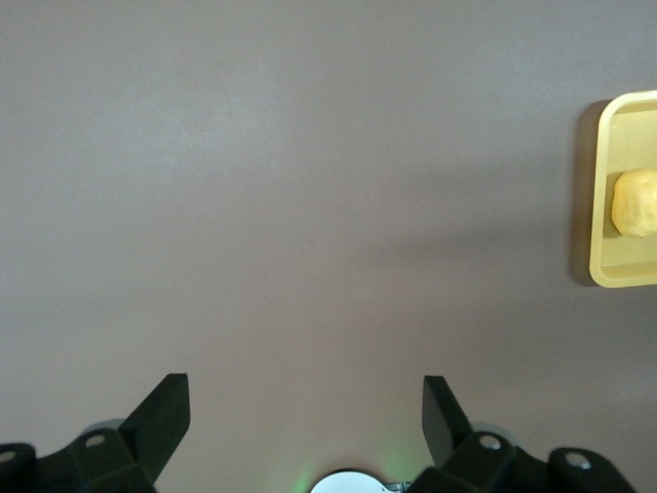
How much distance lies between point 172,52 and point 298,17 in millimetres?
173

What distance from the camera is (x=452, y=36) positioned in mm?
508

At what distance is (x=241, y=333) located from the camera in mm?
615

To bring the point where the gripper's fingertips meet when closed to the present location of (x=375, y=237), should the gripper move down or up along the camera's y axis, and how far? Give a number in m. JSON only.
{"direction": "up", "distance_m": 0.081}

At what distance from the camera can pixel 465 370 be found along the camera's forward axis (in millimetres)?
615

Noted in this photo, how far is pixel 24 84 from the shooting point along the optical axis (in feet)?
1.775

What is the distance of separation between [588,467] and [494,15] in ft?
1.829

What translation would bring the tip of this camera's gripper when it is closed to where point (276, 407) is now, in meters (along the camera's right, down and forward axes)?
(-0.079, 0.191, 0.478)

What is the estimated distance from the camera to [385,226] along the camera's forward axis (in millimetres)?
568

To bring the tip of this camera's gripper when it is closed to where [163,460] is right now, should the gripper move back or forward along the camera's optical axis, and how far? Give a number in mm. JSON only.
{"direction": "back", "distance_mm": 34}

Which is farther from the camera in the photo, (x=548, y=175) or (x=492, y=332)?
(x=492, y=332)

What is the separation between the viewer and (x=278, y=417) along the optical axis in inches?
25.47

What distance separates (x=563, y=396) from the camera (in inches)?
24.32

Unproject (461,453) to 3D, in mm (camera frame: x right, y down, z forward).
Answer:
(34, 53, 103)

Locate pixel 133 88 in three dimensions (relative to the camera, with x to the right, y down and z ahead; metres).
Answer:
(-0.269, -0.221, 0.537)

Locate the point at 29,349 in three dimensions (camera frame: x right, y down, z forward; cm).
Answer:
(-48.8, 15.9, 63.6)

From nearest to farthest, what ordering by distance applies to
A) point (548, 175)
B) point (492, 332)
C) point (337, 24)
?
point (337, 24)
point (548, 175)
point (492, 332)

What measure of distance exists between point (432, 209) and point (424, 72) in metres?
0.181

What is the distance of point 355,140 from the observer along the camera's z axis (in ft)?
1.781

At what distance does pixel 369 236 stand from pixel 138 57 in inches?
15.60

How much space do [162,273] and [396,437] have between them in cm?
45.3

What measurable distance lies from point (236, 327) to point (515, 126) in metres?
0.493

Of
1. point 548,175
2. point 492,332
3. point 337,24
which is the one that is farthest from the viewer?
point 492,332

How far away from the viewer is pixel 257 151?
0.551 m

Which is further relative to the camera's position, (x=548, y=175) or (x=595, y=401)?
(x=595, y=401)

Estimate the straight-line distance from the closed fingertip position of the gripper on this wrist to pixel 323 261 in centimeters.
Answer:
42.2
